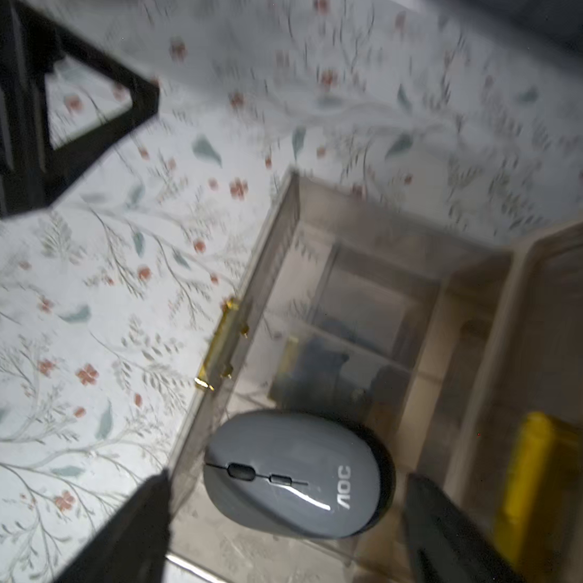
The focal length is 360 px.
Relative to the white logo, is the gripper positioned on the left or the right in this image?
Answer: left
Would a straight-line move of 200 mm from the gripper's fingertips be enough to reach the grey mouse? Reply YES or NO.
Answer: YES
